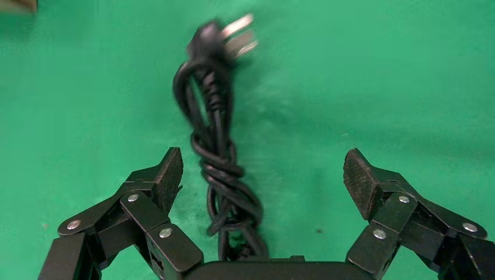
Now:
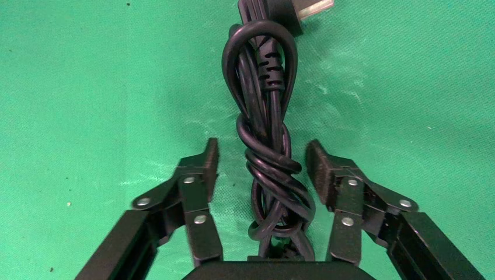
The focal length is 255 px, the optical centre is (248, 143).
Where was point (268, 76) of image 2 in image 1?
[211, 99]
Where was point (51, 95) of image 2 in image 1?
[34, 127]
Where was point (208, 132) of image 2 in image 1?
hidden
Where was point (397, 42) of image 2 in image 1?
[311, 70]
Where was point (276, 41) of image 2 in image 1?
[215, 73]
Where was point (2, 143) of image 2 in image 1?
out of view
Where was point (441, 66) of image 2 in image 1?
[346, 87]
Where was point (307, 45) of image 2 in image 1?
[244, 76]
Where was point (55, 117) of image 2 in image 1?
[36, 145]
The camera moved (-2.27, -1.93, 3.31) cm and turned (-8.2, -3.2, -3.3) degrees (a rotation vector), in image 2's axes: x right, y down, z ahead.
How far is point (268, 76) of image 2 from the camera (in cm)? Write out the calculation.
Match in image 1: (211, 99)
Lens distortion: small
With the camera's turn undone = (211, 99) rotated by (8.2, 3.2, 3.3) degrees = (228, 59)
Disparity in x = 228 - 268 = -40 px
Pixels from centre = 228 - 248 = -20 px
Depth = (focal length * move right - pixels from centre * move ahead) / disparity = (255 * (-2.27) - (-20) * 3.31) / (-40) = (-578.85 - (-66.2)) / (-40) = -512.65 / (-40) = 12.8 cm
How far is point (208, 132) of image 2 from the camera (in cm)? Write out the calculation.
Match in image 1: hidden, so can't triangulate
Estimated depth ~ 16.5 cm
